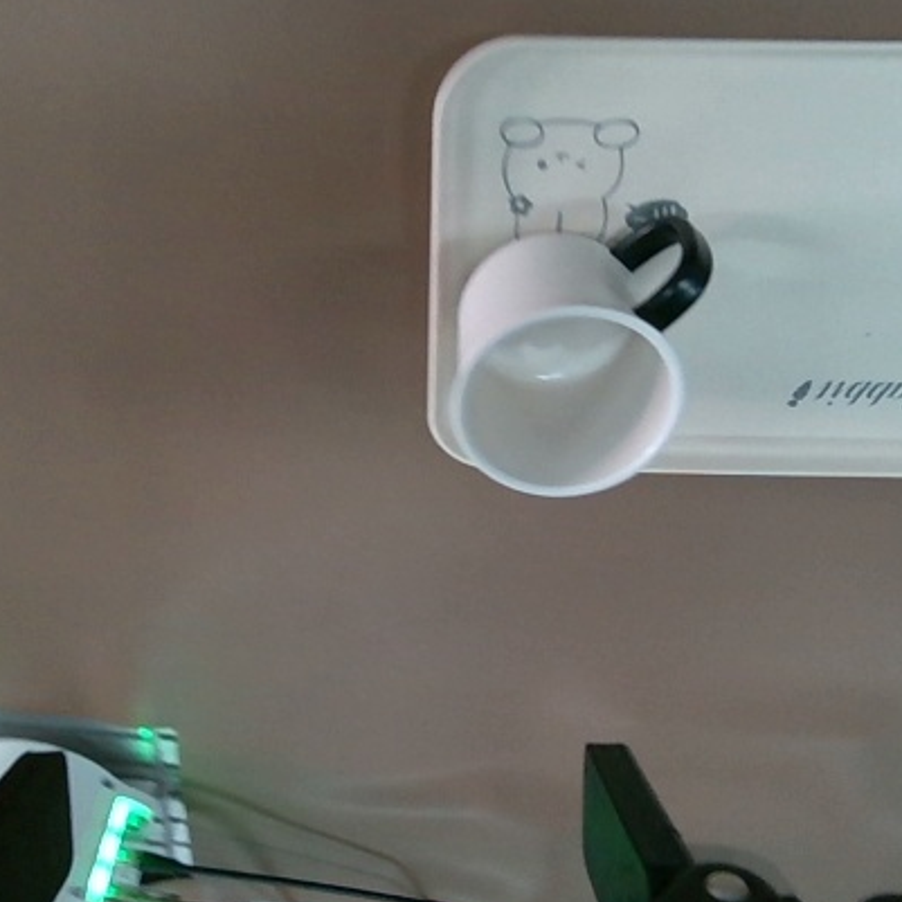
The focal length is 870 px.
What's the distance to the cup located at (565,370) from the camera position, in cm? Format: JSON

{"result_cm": 44.7}

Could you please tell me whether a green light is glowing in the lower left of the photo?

Yes, a green light is glowing there.

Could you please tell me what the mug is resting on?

On the white tray

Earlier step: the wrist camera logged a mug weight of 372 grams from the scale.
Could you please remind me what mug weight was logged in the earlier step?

The logged mug weight was 372 grams.

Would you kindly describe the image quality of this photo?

The photo is slightly soft and grainy, though the main objects are still easy to make out.

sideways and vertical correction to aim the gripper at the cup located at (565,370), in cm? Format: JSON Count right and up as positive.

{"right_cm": 10.1, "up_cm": 7.2}

